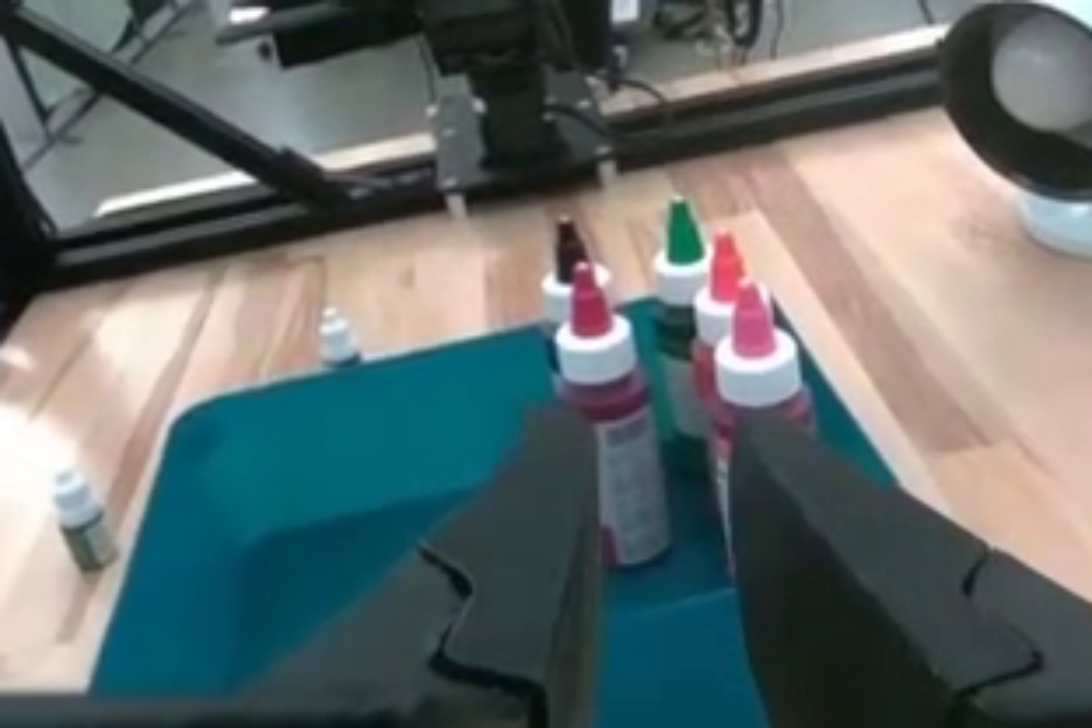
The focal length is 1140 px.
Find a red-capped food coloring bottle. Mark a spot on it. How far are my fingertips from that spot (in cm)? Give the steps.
Where the fingertips would meet: at (662, 444), depth: about 10.9 cm
Red-capped food coloring bottle: at (754, 362), depth: about 37.1 cm
Forward = object depth - fingertip depth = 37.1 - 10.9 = 26.2 cm
Right of the fingertips: about 5.5 cm
Down from the fingertips: about 1.8 cm
Straight-line distance = sqrt(forward^2 + right^2 + down^2) = sqrt(26.2^2 + 5.5^2 + 1.8^2) = 26.8 cm
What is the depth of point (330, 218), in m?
0.810
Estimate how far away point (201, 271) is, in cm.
79.0
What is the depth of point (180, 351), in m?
0.682
